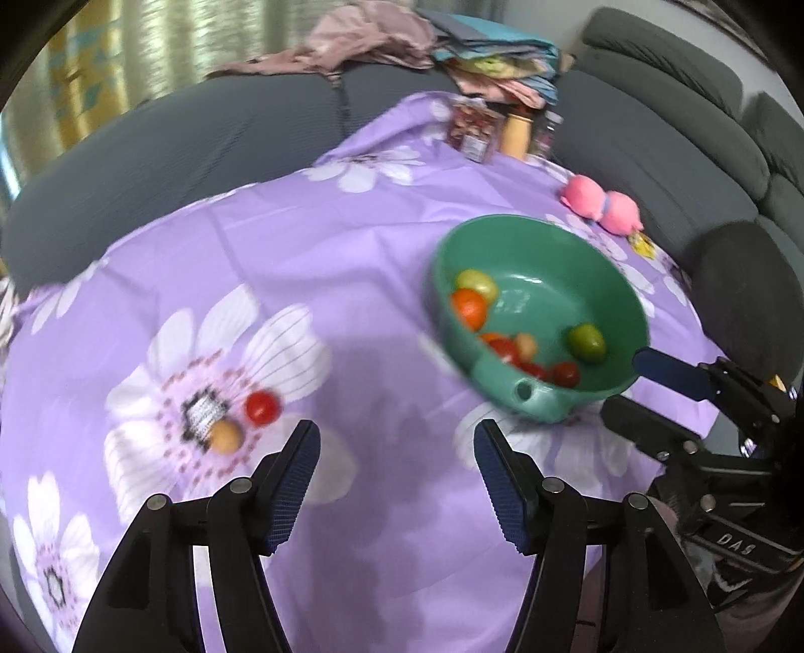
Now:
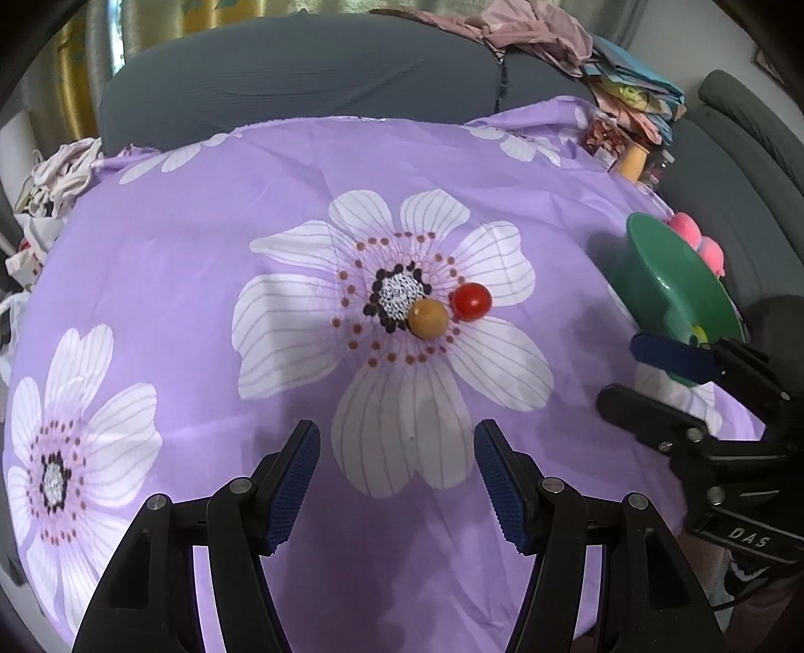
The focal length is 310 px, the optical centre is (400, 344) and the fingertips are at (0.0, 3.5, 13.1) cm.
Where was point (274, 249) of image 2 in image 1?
[116, 404]
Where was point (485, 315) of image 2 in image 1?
[280, 416]
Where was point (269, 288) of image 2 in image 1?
[118, 439]
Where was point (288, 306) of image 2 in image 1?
[131, 450]
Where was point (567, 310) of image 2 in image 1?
[368, 381]
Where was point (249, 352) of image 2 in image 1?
[118, 489]
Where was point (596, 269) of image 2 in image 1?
[404, 317]
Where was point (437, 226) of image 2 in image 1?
[225, 340]
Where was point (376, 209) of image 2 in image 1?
[182, 337]
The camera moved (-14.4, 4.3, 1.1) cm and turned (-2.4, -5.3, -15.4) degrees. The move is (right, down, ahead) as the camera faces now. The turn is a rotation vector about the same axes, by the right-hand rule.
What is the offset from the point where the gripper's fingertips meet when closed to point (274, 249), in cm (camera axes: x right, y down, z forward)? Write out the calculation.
Match in image 1: (116, 404)
Lens distortion: too large to triangulate
Estimated depth ≈ 19.1 cm
Right of the camera ≈ -8.6 cm
Down from the camera ≈ -6.4 cm
From the fingertips = (right, down, depth) − fingertips = (-8.6, -6.4, 19.1) − (0.0, 3.5, 13.1) = (-8.6, -9.9, 6.0) cm
If I closed now, would that point be between the fingertips? no
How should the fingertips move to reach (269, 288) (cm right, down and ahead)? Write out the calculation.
Match in image 1: (118, 439)
Lens distortion: too large to triangulate
Estimated depth ≈ 17.6 cm
Right of the camera ≈ -8.0 cm
Down from the camera ≈ -3.4 cm
From the fingertips = (right, down, depth) − fingertips = (-8.0, -3.4, 17.6) − (0.0, 3.5, 13.1) = (-8.0, -6.9, 4.5) cm
If I closed now, would that point be between the fingertips? no
